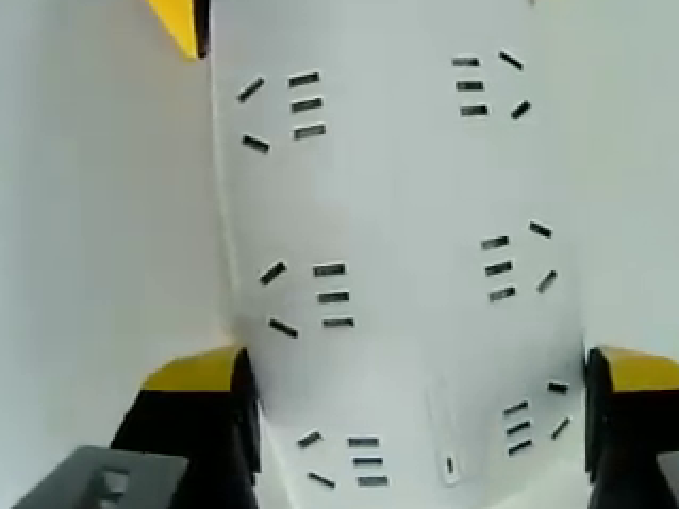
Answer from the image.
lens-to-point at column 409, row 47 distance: 10.2 centimeters
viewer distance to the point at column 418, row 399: 10.6 centimeters
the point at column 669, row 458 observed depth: 5.5 centimeters
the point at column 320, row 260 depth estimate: 10.8 centimeters
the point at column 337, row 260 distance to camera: 10.7 centimeters
